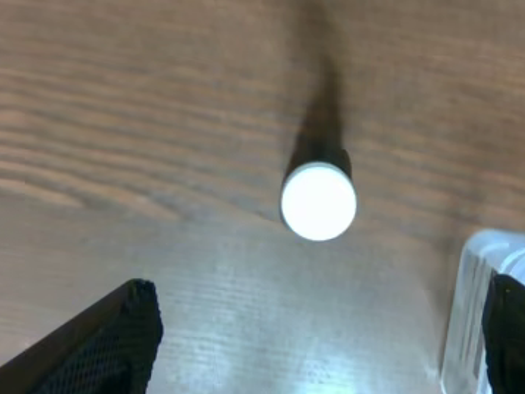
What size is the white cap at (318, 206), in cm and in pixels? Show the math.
Real span ≈ 3.1 cm
Endpoints: (318, 163), (318, 240)
Apparent span = 240 − 163 = 77 px
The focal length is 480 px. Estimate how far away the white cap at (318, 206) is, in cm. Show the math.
Distance = focal length × real span ÷ apparent span = 480 × 3.1 ÷ 77 = 19.3 cm
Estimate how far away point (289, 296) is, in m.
0.30
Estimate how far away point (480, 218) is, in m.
0.30
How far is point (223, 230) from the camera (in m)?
0.30
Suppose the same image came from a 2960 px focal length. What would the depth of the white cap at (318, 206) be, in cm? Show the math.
Distance = focal length × real span ÷ apparent span = 2960 × 3.1 ÷ 77 = 119.2 cm
